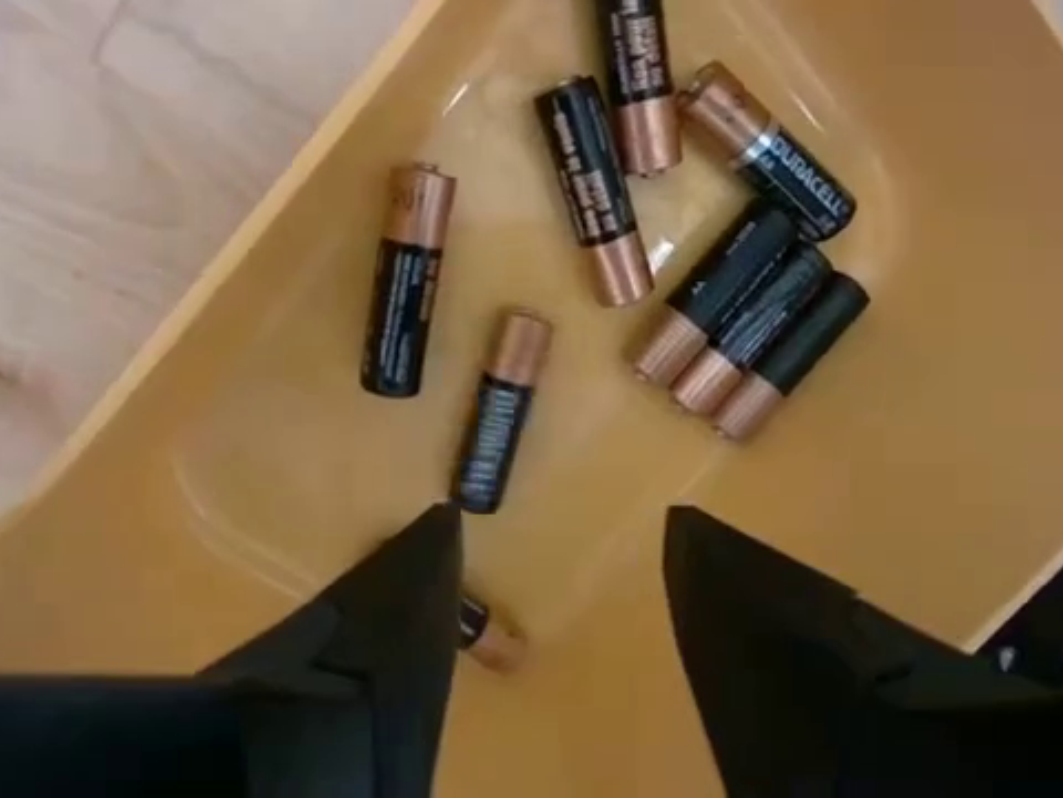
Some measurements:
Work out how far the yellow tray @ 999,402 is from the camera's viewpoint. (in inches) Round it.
6
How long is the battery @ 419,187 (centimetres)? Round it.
5
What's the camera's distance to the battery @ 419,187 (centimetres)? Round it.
14
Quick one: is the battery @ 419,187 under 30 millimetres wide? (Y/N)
Y
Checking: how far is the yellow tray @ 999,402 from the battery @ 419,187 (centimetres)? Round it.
12
